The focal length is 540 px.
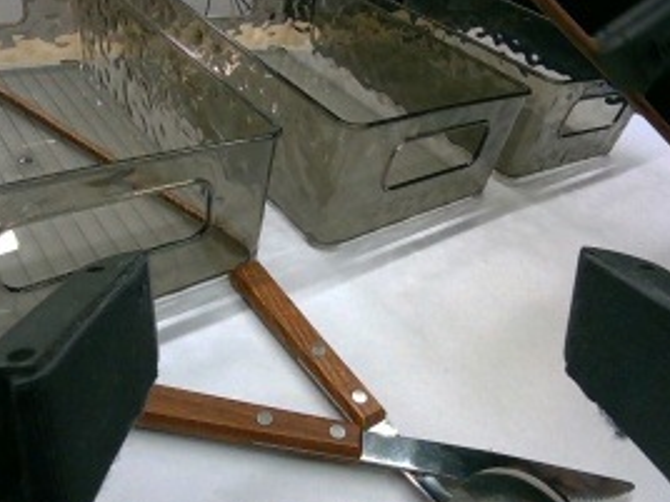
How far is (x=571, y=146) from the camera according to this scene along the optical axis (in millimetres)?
418

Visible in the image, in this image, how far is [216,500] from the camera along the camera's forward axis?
0.184 m

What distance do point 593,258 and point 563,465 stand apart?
16.3cm

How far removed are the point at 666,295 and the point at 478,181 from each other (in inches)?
11.25

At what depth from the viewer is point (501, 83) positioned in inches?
13.61

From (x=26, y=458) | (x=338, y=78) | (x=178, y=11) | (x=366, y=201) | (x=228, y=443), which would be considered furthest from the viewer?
(x=338, y=78)

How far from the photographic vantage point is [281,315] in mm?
241

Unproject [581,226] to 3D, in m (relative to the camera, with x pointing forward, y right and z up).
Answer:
(0.373, 0.167, 0.017)

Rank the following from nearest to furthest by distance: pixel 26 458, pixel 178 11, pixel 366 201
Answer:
pixel 26 458 → pixel 366 201 → pixel 178 11

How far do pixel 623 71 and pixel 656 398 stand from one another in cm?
19.9

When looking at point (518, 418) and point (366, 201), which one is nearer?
point (518, 418)

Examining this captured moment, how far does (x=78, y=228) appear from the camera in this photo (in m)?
0.267

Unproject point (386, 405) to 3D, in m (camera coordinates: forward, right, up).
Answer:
(0.227, 0.021, -0.064)

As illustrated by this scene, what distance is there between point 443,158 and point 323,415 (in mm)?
204

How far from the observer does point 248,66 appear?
29.0cm

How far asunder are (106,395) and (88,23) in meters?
0.373

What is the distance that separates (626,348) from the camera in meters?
0.086

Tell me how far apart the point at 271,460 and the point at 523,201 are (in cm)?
26.6

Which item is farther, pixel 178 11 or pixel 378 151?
pixel 178 11

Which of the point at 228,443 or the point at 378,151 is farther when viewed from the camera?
the point at 378,151

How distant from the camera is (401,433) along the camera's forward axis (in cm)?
21.9

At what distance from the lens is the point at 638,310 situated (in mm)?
84

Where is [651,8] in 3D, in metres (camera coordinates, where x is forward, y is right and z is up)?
(0.233, 0.136, 0.104)
